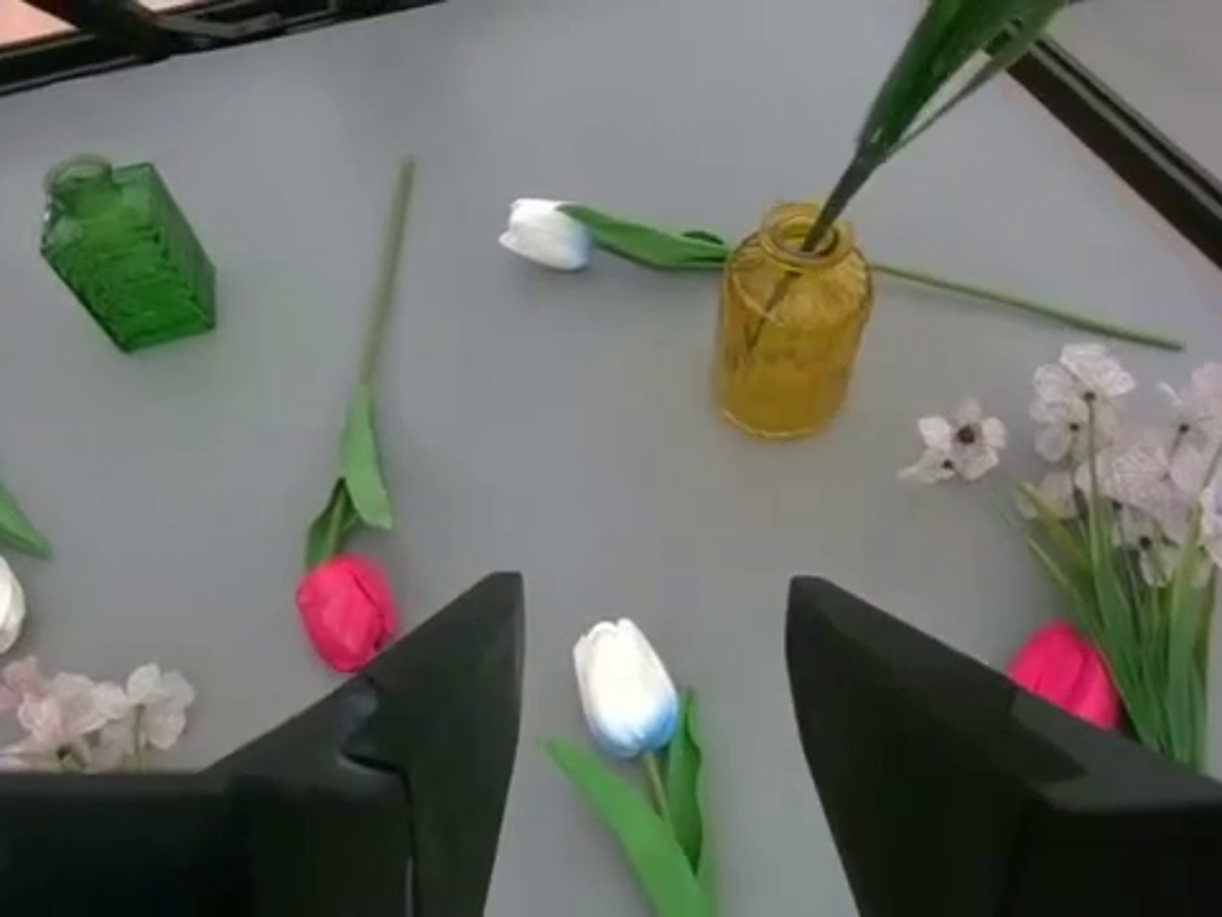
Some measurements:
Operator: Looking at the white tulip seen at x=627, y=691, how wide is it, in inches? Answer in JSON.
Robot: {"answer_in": 1.3}
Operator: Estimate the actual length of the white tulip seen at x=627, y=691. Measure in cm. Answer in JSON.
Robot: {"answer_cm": 4.7}
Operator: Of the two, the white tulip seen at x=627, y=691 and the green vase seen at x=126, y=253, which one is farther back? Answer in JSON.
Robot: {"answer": "green vase"}
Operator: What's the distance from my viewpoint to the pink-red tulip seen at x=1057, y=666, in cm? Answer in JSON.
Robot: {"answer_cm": 28.9}
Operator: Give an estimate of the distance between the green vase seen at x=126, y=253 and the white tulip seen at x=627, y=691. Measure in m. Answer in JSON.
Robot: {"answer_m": 0.303}
